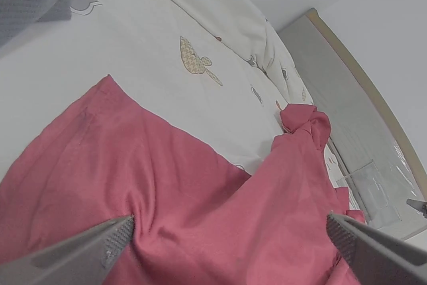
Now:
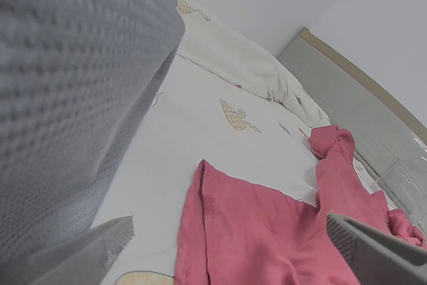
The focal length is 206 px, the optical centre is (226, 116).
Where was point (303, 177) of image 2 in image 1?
[257, 147]
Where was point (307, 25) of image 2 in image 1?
[316, 7]
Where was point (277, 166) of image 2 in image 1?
[225, 123]
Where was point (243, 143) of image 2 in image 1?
[191, 86]
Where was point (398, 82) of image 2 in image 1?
[393, 88]
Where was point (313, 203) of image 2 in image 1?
[252, 173]
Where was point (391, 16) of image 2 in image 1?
[404, 21]
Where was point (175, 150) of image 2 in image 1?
[84, 61]
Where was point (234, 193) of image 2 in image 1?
[134, 126]
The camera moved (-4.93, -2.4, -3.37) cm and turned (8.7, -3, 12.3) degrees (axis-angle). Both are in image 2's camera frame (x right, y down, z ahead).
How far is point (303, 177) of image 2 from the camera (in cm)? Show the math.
Same point in image 1: (257, 147)
Lens distortion: too large to triangulate
Depth by eye ≈ 28.7 cm
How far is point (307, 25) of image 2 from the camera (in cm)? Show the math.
Same point in image 1: (316, 7)
Lens distortion: too large to triangulate
Depth by eye ≈ 136.1 cm
